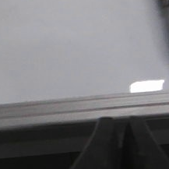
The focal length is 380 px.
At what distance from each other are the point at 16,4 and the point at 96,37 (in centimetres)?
6.5

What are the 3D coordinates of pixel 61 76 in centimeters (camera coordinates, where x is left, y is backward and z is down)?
(1.7, -29.2, -0.6)

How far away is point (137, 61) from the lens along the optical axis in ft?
0.948

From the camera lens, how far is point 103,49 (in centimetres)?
28.9

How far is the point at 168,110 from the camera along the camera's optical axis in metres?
0.288

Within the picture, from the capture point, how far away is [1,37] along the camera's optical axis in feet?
0.959

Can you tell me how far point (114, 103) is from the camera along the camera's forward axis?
29.0 centimetres

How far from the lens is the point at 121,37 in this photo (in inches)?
11.35

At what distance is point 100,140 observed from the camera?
98mm

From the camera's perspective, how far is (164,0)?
280 millimetres

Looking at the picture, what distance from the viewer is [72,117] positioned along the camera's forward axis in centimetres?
29.0

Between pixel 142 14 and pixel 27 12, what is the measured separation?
0.087 metres

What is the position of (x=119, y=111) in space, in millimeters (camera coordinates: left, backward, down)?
(-26, -288, 20)

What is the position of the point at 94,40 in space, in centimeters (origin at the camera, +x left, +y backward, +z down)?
(-0.7, -28.9, -3.3)

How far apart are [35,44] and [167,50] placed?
0.100 m
